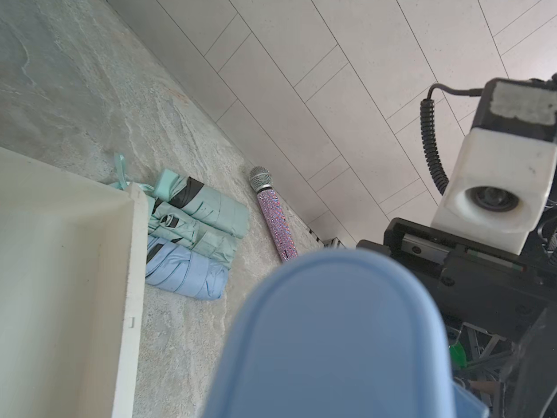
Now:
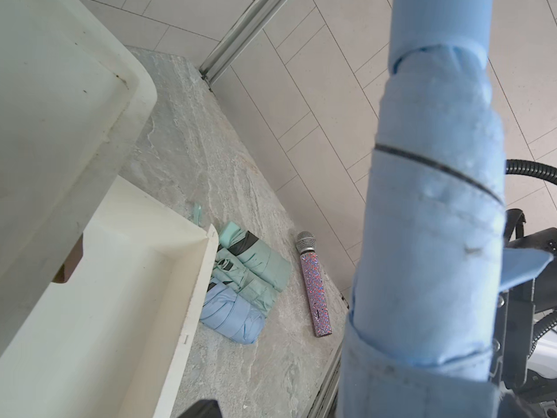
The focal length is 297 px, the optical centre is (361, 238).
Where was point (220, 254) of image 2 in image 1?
[161, 210]
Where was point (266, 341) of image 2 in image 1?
[236, 290]
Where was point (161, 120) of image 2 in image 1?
[34, 45]
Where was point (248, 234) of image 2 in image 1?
[190, 181]
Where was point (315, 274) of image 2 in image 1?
[277, 213]
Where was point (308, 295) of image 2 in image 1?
[273, 235]
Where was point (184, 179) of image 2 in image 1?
[91, 123]
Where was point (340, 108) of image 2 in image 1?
[274, 7]
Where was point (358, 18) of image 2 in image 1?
out of view
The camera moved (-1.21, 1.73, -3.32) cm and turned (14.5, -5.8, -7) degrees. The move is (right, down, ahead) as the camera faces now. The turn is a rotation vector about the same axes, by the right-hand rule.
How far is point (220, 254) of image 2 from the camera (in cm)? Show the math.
Same point in image 1: (161, 210)
Lens distortion: small
Corrected for the turn = (161, 210) rotated by (-14.5, 5.8, 7) degrees = (202, 264)
Disparity in x = 202 - 220 = -18 px
Pixels from centre = 202 - 361 = -159 px
Depth = (focal length · move right - pixels from centre · move ahead) / disparity = (297 · (-1.21) - (-159) · (-3.32)) / (-18) = (-359.37 - 527.88) / (-18) = -887.25 / (-18) = 49.3 cm
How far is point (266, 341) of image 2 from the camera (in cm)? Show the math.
Same point in image 1: (236, 290)
Lens distortion: small, but non-square pixels can throw off triangulation
Estimated depth ≈ 54.3 cm
